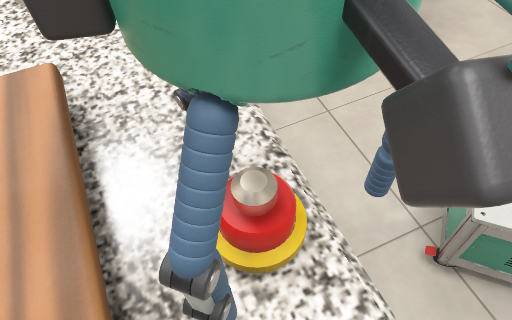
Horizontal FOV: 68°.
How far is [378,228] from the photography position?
127.8 centimetres

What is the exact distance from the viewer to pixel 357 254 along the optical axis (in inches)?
48.26

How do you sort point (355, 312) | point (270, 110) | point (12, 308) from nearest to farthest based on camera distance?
point (12, 308)
point (355, 312)
point (270, 110)

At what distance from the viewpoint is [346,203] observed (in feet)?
4.400

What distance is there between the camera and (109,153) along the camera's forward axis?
31.4cm

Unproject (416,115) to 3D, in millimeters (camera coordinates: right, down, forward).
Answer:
(29, -8, 69)

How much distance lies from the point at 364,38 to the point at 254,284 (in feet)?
0.639

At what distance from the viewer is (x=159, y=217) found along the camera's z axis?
0.905ft

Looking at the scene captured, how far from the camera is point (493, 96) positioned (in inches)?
2.33

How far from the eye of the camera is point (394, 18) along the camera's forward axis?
0.078 meters

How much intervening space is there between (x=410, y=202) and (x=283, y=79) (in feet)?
0.141

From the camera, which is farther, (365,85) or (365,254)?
(365,85)

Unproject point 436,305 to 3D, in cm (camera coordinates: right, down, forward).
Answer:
(53.1, 42.8, 112.1)

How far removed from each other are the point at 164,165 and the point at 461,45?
195.5 cm

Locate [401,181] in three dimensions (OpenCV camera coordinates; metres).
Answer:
(0.029, 0.004, 0.077)

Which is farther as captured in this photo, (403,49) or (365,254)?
(365,254)

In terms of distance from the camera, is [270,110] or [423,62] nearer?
[423,62]

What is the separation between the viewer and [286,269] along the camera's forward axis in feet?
0.815

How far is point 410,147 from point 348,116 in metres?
1.572

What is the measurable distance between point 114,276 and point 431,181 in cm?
23.2

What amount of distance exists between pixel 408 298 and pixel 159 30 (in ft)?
4.036

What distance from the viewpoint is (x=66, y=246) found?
21.9 centimetres

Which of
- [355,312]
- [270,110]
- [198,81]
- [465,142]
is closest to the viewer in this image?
[465,142]
